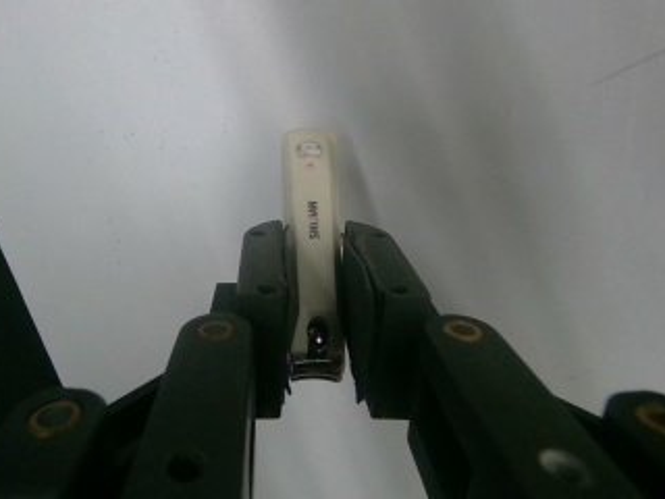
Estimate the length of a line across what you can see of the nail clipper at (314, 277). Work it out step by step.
Physical size ≈ 5.5 cm
Opposite edges: (308, 129), (319, 376)
Apparent size = sqrt((319 - 308)^2 + (376 - 129)^2) = 247 px
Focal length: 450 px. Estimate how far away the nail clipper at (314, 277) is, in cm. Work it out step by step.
Distance from the camera = focal length * physical size / apparent size = 450 * 5.5 / 247 = 10.0 cm
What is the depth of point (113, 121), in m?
0.159
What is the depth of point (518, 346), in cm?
15.5
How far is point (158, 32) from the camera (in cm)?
15.8
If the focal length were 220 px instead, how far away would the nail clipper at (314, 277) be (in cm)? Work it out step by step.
Distance from the camera = focal length * physical size / apparent size = 220 * 5.5 / 247 = 4.9 cm
